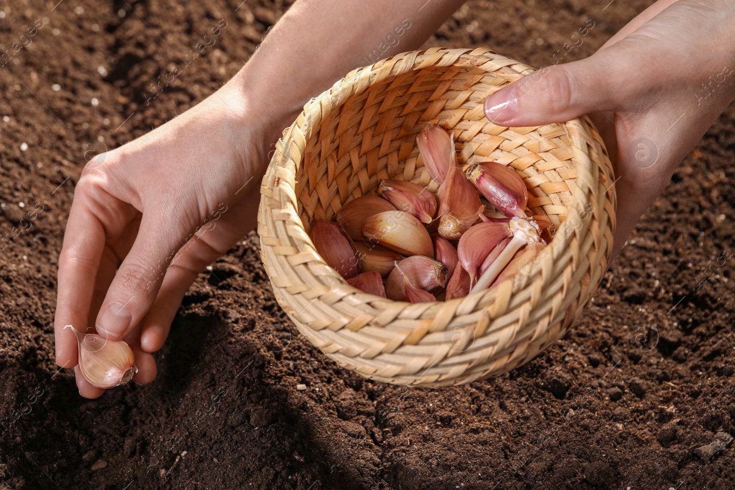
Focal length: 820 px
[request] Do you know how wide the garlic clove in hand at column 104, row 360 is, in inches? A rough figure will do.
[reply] About 1 inch
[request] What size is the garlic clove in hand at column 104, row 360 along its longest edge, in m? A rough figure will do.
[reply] About 0.04 meters
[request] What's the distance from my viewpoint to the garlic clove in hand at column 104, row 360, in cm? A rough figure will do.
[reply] About 39 centimeters
